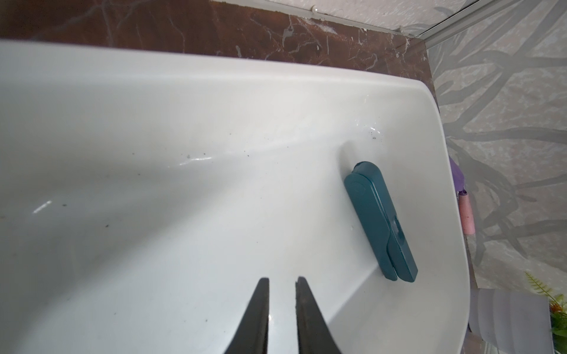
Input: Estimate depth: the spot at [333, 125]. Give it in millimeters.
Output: About 208 mm
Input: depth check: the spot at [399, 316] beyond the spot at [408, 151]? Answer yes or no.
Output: No
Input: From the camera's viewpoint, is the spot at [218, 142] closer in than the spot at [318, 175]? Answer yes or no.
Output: Yes
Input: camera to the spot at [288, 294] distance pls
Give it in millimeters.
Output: About 161 mm
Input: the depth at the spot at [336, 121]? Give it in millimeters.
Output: About 209 mm
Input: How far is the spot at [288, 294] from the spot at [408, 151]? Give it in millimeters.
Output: About 218 mm
